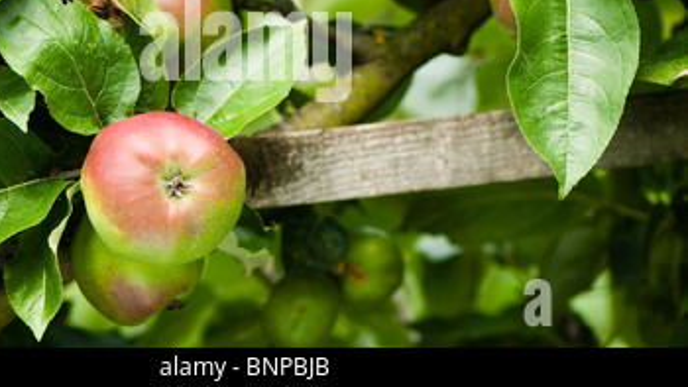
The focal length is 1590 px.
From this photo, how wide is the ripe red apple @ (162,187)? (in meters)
0.062 m

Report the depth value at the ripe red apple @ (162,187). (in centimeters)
60.5 cm

